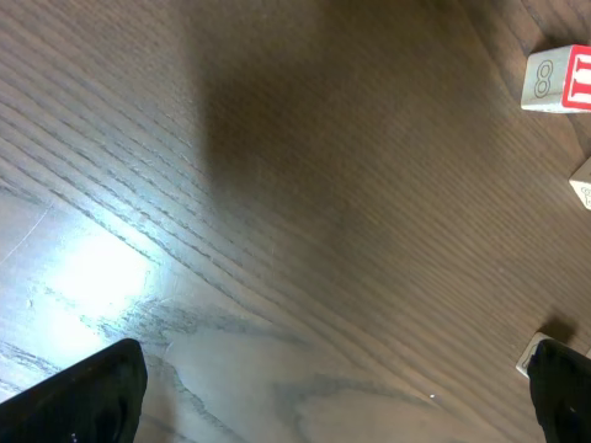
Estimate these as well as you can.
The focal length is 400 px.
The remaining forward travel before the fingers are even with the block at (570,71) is 14 centimetres.
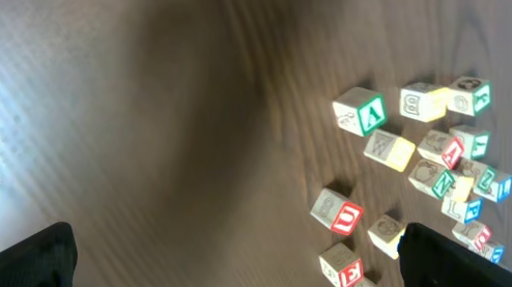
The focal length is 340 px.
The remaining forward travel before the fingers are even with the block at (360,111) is 19 centimetres.
